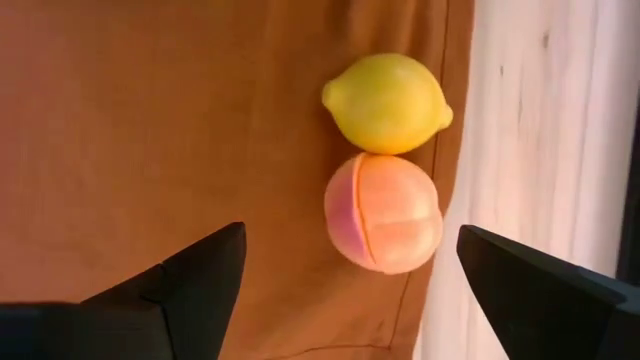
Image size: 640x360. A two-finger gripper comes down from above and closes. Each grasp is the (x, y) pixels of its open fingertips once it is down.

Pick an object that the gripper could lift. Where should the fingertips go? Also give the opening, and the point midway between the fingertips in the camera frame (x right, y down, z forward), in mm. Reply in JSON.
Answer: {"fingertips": [[298, 159], [452, 170]], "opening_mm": 76, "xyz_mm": [29, -8, 155]}

